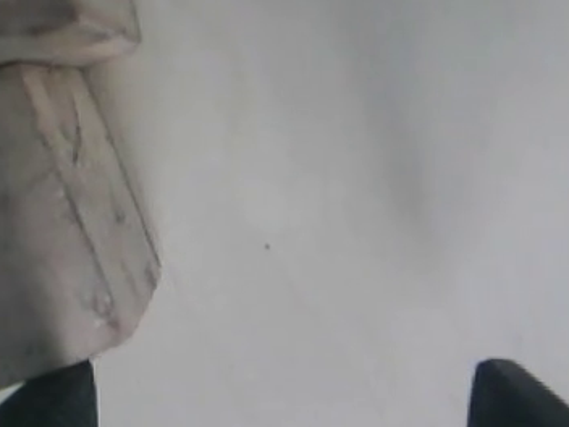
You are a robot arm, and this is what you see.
<question>camera to pixel [485, 241] distance pls
Tell me briefly.</question>
<answer>Pixel [485, 241] sits 14.4 cm from the camera.</answer>
<question>Quick one: depth of pixel [96, 301]? Tell me briefly.</question>
<answer>The depth at pixel [96, 301] is 10.0 cm.</answer>
<question>What's the range from the camera to pixel [254, 240]? Tell me briefly.</question>
<answer>In camera coordinates, pixel [254, 240] has a depth of 14.3 cm.</answer>
<question>Give the depth of pixel [372, 380] relative to the camera. Tell me briefly.</question>
<answer>Looking through the camera, pixel [372, 380] is about 14.8 cm away.</answer>
<question>If I drew a straight line from pixel [96, 301] to pixel [70, 219], how long would it be? Tell me briefly.</question>
<answer>The 3D distance between pixel [96, 301] and pixel [70, 219] comes to 1.1 cm.</answer>
